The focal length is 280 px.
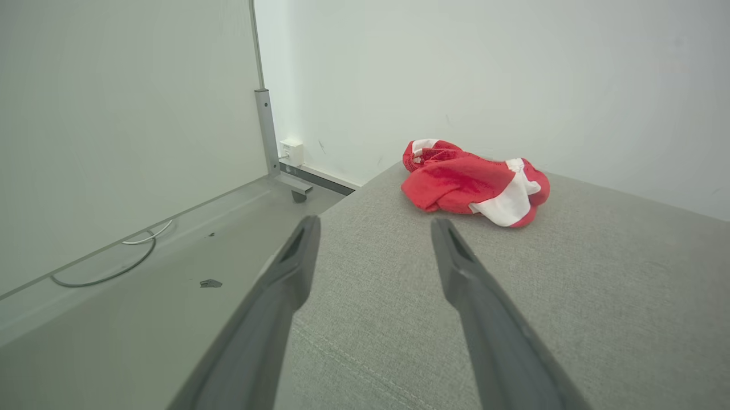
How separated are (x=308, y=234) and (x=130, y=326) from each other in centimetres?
75.2

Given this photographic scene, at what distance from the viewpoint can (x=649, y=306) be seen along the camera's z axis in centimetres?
23.9

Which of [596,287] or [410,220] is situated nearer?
[596,287]

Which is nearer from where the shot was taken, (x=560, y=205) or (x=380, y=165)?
(x=560, y=205)

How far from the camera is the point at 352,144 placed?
96.5 centimetres

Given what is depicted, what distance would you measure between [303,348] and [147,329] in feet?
1.887

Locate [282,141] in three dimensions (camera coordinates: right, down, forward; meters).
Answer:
(-0.343, -0.310, 1.130)

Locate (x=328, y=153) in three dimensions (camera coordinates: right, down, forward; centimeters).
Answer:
(-14.0, -24.0, 104.2)

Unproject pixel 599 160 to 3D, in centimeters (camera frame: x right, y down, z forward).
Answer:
(52.3, -12.5, 60.0)

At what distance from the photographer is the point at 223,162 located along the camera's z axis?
867 mm

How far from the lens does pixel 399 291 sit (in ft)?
0.888

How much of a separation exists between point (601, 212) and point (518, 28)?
0.464 m

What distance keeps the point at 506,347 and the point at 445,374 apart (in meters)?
0.178

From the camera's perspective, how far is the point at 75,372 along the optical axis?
504 millimetres

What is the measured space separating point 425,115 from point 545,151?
31.9 cm

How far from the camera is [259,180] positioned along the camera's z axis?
3.306 feet

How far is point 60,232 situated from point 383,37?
0.937m

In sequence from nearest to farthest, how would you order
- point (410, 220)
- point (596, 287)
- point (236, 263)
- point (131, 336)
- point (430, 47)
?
point (596, 287) < point (410, 220) < point (131, 336) < point (430, 47) < point (236, 263)

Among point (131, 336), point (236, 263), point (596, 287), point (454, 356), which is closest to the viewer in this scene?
point (454, 356)

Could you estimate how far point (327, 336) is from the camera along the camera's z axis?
0.240 meters

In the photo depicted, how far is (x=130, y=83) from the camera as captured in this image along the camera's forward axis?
0.616 meters

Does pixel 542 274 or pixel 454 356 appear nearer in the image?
pixel 454 356

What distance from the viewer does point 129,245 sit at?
82.2cm
